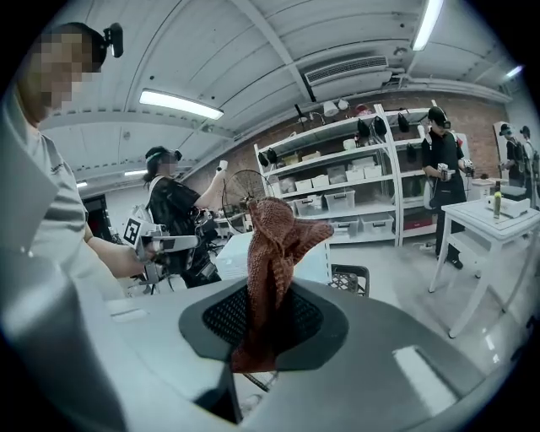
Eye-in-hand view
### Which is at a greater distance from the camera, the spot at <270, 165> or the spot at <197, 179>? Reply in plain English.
The spot at <197, 179> lies farther out.

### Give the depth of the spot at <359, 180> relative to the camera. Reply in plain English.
Its depth is about 1.46 metres.

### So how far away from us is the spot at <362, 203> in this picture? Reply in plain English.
The camera is 1.86 metres from the spot at <362, 203>.

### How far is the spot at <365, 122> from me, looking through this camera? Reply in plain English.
Around 1.28 metres.

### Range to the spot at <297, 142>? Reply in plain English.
About 1.90 metres from the camera.

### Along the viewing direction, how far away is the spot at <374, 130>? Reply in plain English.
Estimated at 1.37 metres.

